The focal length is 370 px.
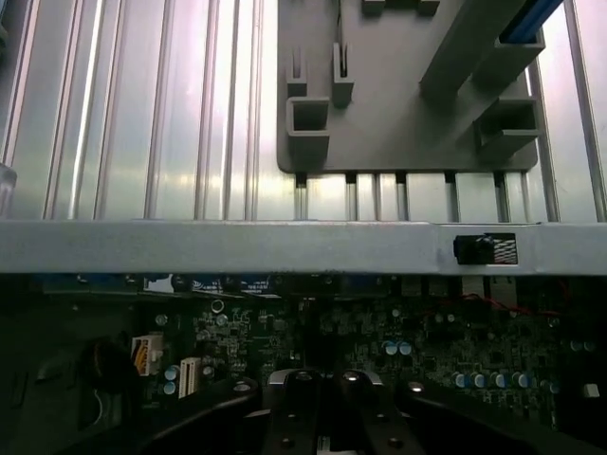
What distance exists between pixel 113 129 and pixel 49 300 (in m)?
0.18

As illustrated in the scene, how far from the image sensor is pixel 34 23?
0.32m

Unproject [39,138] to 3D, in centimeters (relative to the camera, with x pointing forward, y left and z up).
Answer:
(29.9, 21.4, 7.6)

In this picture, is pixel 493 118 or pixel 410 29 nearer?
pixel 493 118

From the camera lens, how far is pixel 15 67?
31.1 centimetres

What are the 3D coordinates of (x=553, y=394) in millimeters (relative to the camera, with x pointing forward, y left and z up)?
(244, -166, -108)

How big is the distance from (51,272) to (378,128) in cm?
25.2

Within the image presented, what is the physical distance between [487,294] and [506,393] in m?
0.07

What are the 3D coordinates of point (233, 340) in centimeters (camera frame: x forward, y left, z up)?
(25.3, 4.7, -7.4)

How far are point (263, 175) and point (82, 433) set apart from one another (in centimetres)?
20.0

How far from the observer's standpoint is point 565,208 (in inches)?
11.52

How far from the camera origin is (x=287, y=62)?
11.34 inches

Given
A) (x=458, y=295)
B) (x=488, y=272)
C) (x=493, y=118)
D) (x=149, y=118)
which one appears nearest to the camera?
(x=488, y=272)

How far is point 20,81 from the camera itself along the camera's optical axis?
30.8cm

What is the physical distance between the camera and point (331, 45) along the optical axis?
12.33 inches

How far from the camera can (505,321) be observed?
25.5cm

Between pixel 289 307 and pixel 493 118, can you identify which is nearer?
pixel 289 307

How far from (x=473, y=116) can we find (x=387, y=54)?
0.290 ft

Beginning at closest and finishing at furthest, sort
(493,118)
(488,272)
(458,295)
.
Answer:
(488,272) < (458,295) < (493,118)

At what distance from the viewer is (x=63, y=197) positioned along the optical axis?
11.43 inches

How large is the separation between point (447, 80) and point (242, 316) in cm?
23.3

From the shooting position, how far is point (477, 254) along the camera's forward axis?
0.11m
